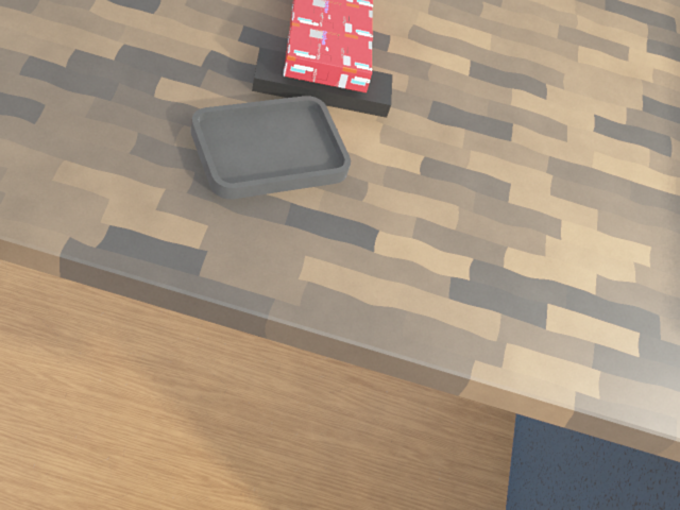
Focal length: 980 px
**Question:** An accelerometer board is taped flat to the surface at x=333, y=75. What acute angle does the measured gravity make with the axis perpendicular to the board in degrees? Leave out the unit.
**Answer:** 81

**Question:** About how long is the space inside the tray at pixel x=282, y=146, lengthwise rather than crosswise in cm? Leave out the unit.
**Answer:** 11

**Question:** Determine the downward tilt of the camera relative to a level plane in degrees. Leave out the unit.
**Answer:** 52

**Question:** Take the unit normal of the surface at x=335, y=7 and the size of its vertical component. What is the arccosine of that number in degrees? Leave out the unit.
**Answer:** 9

